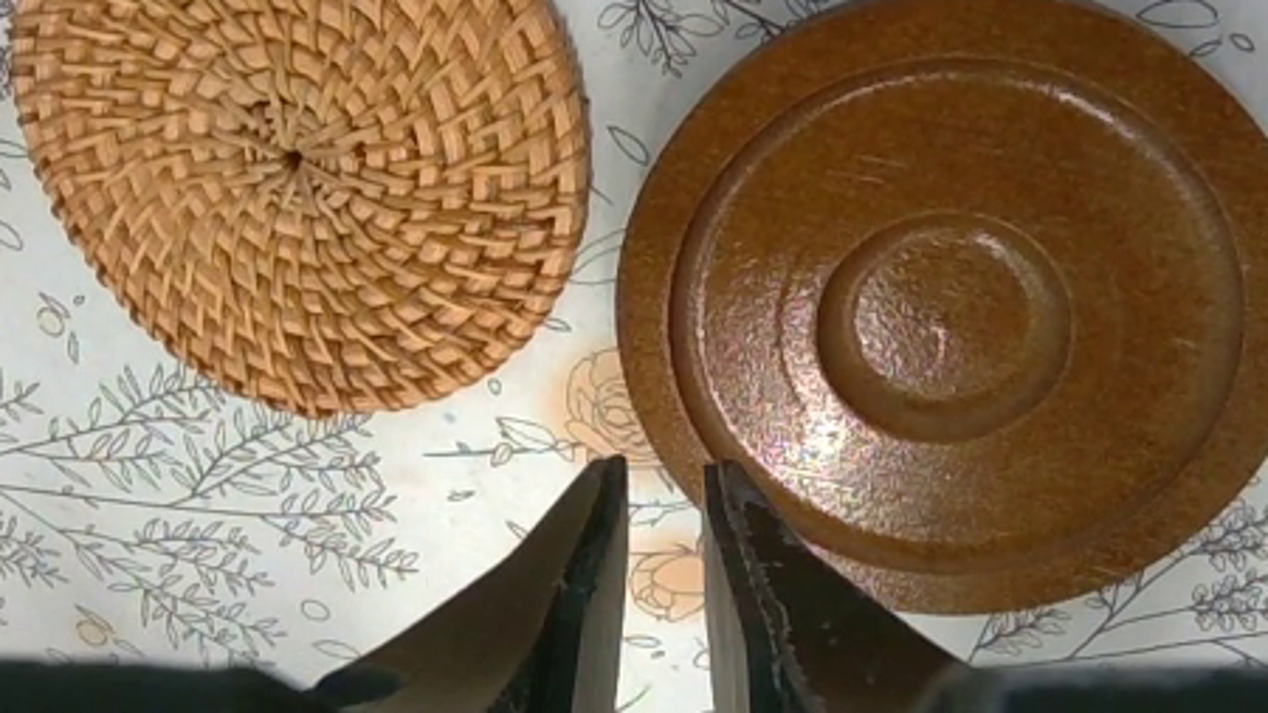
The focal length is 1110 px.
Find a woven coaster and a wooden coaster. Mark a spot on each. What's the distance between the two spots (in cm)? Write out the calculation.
Woven coaster: at (300, 77), depth ~ 18.6 cm
Wooden coaster: at (970, 252), depth ~ 17.6 cm
Difference in the image plane ~ 11.5 cm
Depth difference = 18.6 - 17.6 = 1.0 cm
Straight-line distance = sqrt(difference in the image plane**2 + depth difference**2) = sqrt(11.5**2 + 1.0**2) = 11.5 cm
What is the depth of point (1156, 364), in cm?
17.5
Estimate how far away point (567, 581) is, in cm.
9.7
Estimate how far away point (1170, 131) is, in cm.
15.9
